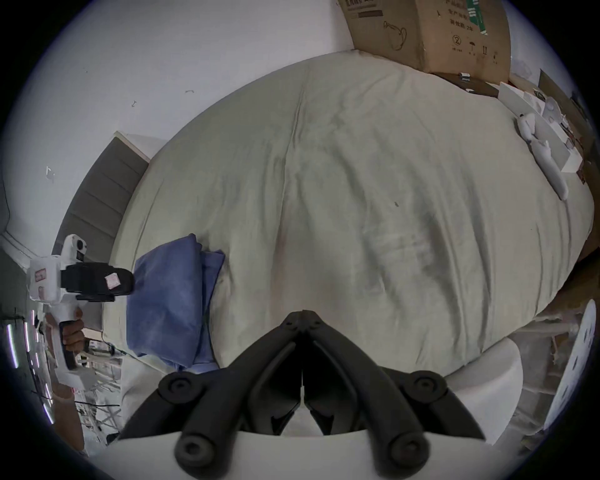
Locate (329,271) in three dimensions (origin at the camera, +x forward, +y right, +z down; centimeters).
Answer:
(16.7, 2.9, 2.9)

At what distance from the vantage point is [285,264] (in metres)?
0.18

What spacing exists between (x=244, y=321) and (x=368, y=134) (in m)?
0.30

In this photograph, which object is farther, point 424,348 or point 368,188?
point 368,188

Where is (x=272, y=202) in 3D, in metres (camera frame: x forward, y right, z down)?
(0.225, -0.035, -0.050)

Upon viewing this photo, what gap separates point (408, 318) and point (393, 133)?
24.0 centimetres

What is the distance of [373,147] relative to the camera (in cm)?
20.6

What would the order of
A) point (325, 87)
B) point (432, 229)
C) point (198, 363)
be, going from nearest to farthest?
point (432, 229)
point (198, 363)
point (325, 87)

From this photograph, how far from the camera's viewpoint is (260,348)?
0.212 feet

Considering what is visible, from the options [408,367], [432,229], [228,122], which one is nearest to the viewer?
[408,367]

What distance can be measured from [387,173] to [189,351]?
325mm

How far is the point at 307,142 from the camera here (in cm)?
25.3

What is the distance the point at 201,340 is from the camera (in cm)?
18.2

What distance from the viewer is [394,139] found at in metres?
0.20

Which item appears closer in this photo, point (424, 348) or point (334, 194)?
point (424, 348)

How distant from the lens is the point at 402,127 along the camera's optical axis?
206 mm

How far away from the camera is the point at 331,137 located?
239mm

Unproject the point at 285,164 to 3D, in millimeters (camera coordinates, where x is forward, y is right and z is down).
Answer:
(248, -22, -113)

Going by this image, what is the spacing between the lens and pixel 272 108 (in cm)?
36.7

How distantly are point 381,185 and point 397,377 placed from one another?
0.18m

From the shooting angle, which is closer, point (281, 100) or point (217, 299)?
point (217, 299)

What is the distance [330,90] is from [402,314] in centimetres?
46.0

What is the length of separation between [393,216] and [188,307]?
25.7cm
